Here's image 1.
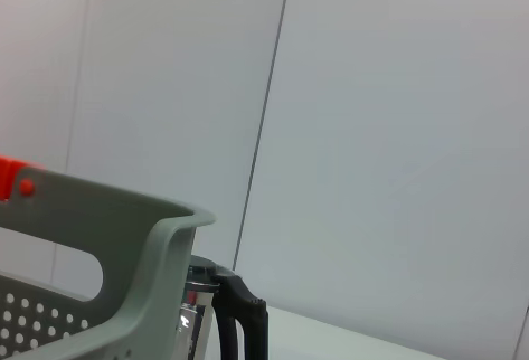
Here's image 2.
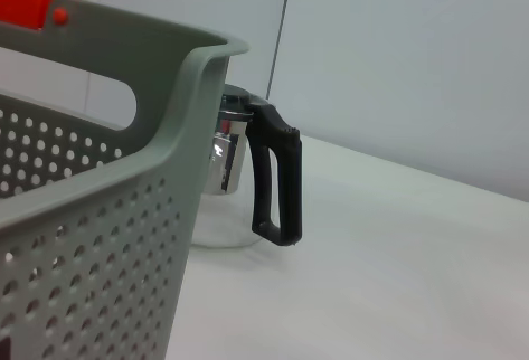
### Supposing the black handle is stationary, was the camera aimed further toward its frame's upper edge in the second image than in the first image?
No

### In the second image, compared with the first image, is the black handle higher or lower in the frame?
Higher

